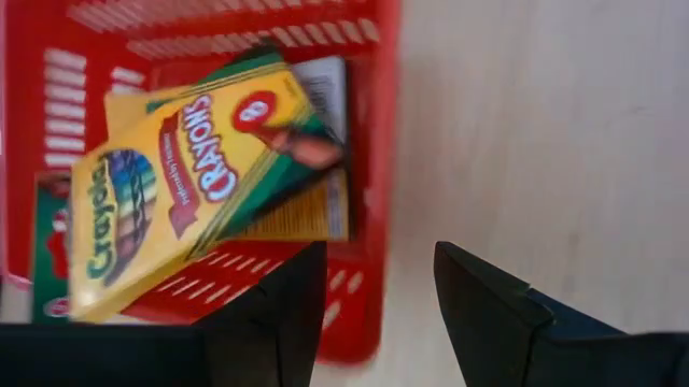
If the robot turned its wrist camera as little as possible so that the yellow printed crayon box at x=184, y=184 ended up dead centre, would it turn left or right?

Left

If you kept only the pixel columns with index below width / 2, would the part of the yellow printed crayon box at x=184, y=184 still be visible?

Yes

